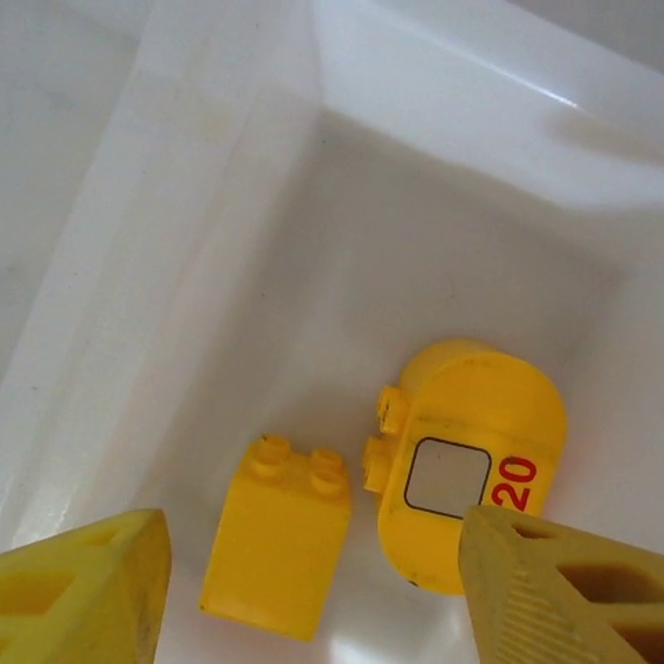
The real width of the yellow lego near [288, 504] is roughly 31 millimeters.
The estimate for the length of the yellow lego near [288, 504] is 46 millimeters.
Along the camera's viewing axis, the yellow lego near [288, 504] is 138 millimeters out.
